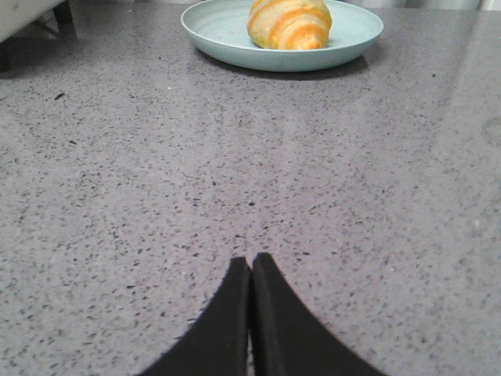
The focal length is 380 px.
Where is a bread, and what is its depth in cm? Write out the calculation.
Pixel: (290, 22)
Edges: (247, 25), (331, 25)
Size in pixels = 331 - 247 = 84 px
True size ≈ 8.1 cm
Depth = focal length × true size / size in pixels = 380 × 8.1 / 84 = 36.6 cm
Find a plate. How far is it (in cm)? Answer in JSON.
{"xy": [218, 27], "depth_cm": 44.2}
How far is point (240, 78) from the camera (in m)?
0.34
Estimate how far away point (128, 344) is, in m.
0.14
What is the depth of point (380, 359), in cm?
14.1
